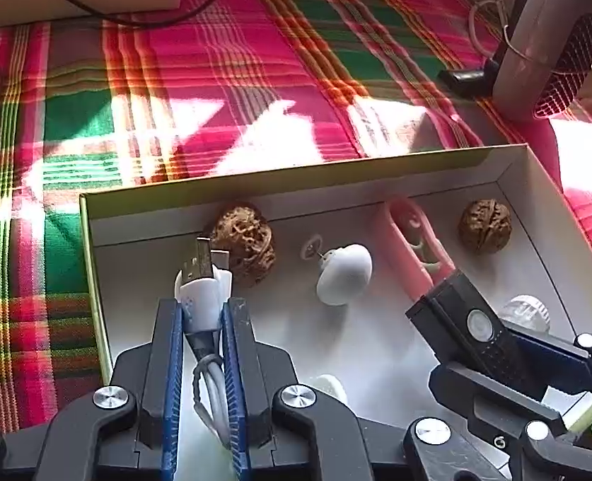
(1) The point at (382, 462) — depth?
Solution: roughly 7.3 centimeters
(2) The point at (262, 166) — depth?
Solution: roughly 20.9 centimeters
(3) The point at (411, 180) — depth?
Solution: roughly 21.0 centimeters
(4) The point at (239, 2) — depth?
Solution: roughly 29.9 centimeters
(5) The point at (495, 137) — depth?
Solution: roughly 29.5 centimeters
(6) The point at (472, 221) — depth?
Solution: roughly 20.9 centimeters
